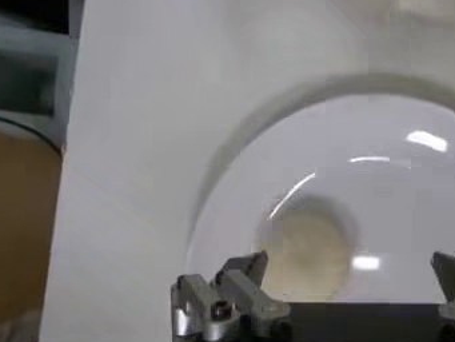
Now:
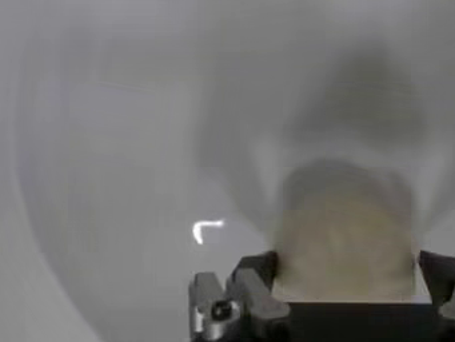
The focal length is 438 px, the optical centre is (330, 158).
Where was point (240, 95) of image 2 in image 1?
[325, 247]
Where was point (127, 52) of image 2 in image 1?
[258, 217]
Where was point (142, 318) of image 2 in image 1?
out of view
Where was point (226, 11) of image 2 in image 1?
[321, 196]
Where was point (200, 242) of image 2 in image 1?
hidden
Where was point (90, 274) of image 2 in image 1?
out of view
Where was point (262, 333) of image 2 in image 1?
on the gripper
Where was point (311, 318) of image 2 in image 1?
on the gripper
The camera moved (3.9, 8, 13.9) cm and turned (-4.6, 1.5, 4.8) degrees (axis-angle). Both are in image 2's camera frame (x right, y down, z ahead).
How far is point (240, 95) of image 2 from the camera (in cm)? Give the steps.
In image 1: (325, 247)
Lens distortion: small
With the camera's turn undone = (325, 247) rotated by (4.6, -1.5, -4.8) degrees = (320, 212)
Disparity in y = 212 − 95 = 117 px
Pixels from centre = 212 − 158 = 54 px
Depth = (focal length × move down − pixels from centre × move ahead) ÷ disparity = (438 × 8 − 54 × 13.9) ÷ 117 = (3504 − 750.6) ÷ 117 = 2753.4 ÷ 117 = 23.5 cm
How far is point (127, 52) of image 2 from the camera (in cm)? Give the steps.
In image 1: (258, 217)
Lens distortion: small
With the camera's turn undone = (258, 217) rotated by (4.6, -1.5, -4.8) degrees = (251, 188)
Disparity in y = 188 − 52 = 136 px
Pixels from centre = 188 − 158 = 30 px
Depth = (focal length × move down − pixels from centre × move ahead) ÷ disparity = (438 × 8 − 30 × 13.9) ÷ 136 = (3504 − 417) ÷ 136 = 3087 ÷ 136 = 22.7 cm
